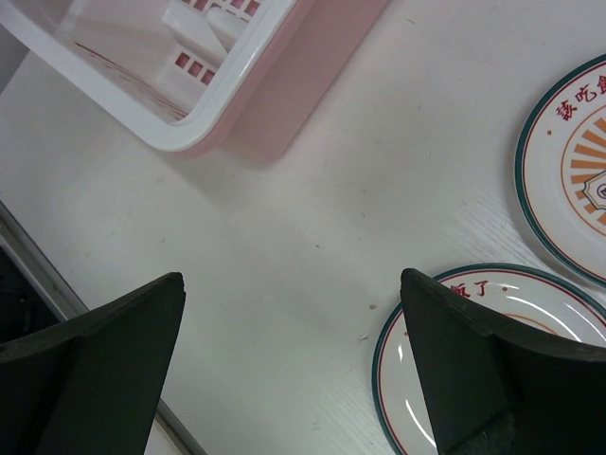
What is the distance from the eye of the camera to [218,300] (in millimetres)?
358

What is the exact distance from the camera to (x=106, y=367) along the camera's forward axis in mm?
91

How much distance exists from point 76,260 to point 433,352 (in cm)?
42.5

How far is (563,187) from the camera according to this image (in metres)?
0.277

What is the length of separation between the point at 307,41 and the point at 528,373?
27.5 centimetres

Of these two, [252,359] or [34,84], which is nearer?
[252,359]

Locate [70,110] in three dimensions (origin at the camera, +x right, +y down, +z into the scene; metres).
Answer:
(-0.282, -0.144, 0.445)

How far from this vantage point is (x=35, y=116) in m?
0.462

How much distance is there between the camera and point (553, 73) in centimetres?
29.0

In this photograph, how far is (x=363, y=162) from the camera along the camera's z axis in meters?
0.329

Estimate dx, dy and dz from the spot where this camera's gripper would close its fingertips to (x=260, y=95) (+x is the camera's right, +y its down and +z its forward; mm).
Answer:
(-26, -115, 117)

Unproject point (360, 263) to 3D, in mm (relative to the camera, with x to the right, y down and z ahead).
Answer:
(47, 28, 320)

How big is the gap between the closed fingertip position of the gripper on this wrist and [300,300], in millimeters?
188

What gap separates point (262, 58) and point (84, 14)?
208mm

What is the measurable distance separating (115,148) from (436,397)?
42.2cm

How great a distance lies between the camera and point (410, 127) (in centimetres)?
31.9

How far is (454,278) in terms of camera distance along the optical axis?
285 mm

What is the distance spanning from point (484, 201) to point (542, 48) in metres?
0.130

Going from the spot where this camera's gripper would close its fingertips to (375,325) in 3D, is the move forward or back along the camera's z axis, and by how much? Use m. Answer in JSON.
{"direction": "forward", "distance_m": 0.161}

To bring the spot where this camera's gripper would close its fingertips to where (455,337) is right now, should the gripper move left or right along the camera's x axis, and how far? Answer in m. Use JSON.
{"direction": "right", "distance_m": 0.043}

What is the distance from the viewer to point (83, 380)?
0.268 feet

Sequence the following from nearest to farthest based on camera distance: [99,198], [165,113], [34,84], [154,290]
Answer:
[154,290] < [165,113] < [99,198] < [34,84]

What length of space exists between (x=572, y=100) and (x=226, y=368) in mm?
362

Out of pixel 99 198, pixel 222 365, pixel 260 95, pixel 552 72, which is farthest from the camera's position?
pixel 99 198

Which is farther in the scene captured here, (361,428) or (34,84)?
(34,84)

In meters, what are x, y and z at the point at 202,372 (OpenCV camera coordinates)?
(-0.098, 0.135, 0.355)

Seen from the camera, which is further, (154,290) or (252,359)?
(252,359)
